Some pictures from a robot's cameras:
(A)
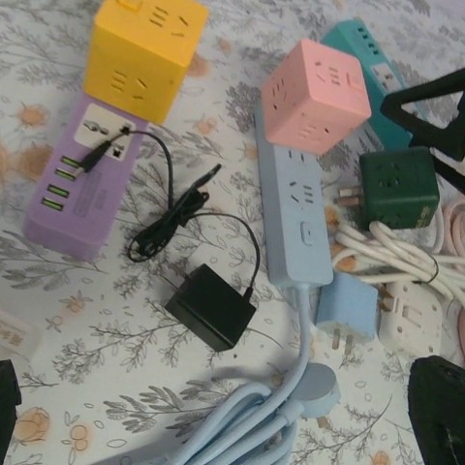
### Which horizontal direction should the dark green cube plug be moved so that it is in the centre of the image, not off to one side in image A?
Left.

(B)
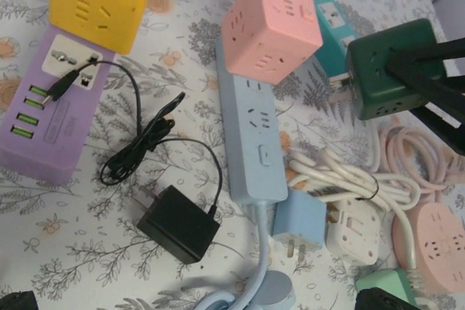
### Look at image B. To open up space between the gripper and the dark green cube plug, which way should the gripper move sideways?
Left.

